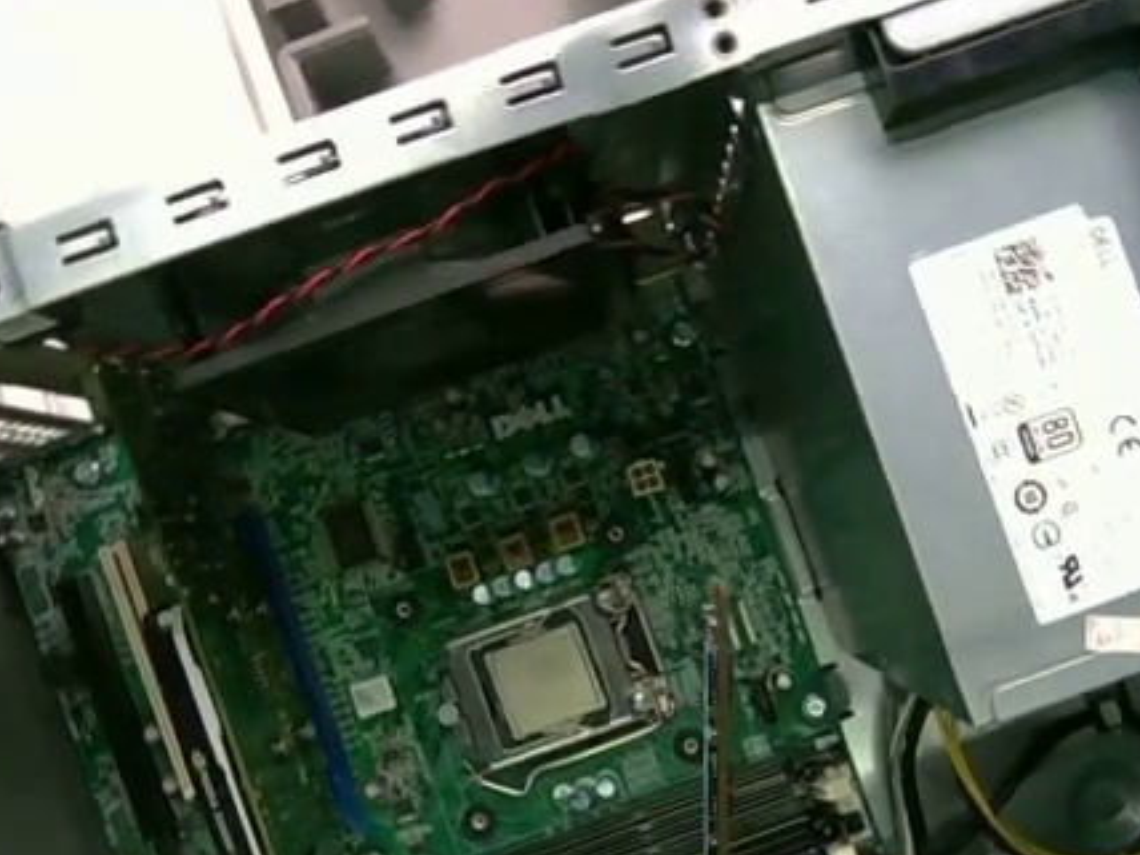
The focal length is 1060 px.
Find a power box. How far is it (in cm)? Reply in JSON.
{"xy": [1026, 390], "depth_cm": 21.3}
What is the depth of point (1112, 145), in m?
0.213
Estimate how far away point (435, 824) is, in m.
0.352
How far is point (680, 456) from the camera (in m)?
0.353
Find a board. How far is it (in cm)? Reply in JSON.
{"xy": [414, 547], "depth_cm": 35.1}
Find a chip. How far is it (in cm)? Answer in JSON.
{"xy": [542, 675], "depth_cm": 34.7}
